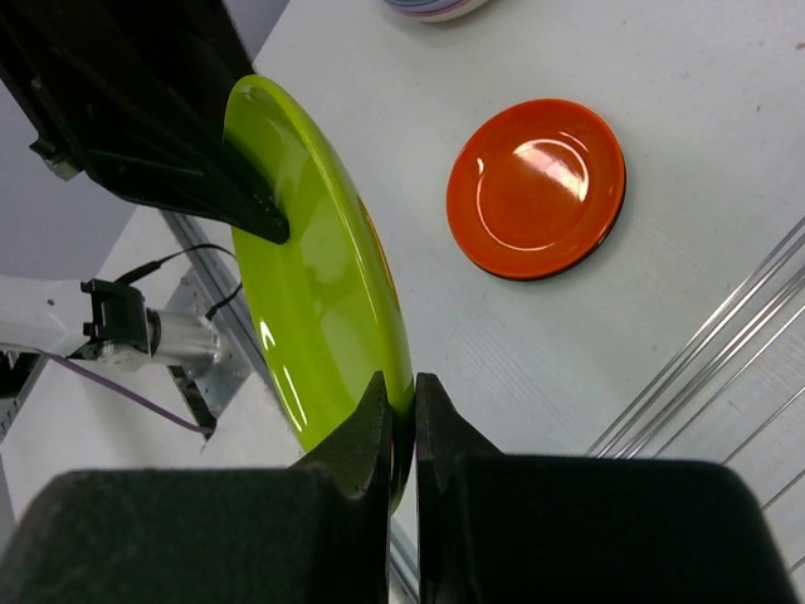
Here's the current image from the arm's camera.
[request] Which way along the image's horizontal axis does the green plate at pixel 320,290 need to go to meet the orange plate at pixel 537,179? Choose left or right.
[1] left
[2] right
[reply] 2
[request] Is the measured width of the orange plate at pixel 537,179 below 11 cm?
[1] No
[2] Yes
[reply] 1
[request] which direction in depth does the orange plate at pixel 537,179 travel to get to the green plate at pixel 320,290: farther from the camera or closer to it?
[1] farther
[2] closer
[reply] 2
